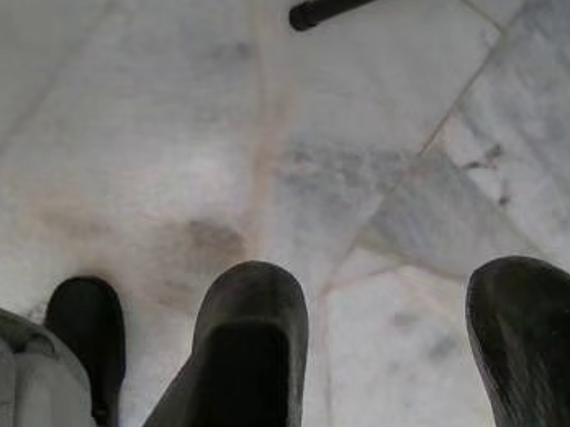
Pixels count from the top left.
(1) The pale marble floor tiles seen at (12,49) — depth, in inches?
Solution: 23.8 inches.
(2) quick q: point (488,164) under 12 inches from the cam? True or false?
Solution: False.
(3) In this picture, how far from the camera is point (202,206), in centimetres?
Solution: 62.5 centimetres.
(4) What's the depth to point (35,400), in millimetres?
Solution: 285 millimetres.
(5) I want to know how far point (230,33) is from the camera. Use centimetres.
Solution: 62.5 centimetres.
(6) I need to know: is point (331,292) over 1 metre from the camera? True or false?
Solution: False.
